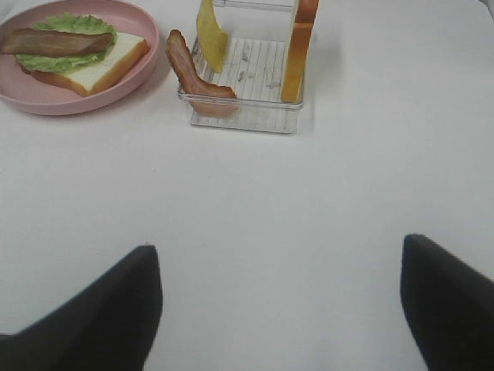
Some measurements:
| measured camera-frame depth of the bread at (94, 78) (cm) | 48.0 |
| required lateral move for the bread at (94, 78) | left |
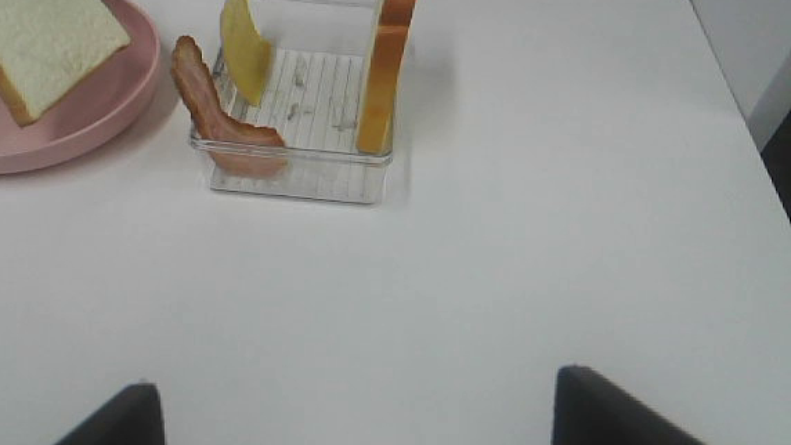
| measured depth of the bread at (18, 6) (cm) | 44.4 |
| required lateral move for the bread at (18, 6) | left |
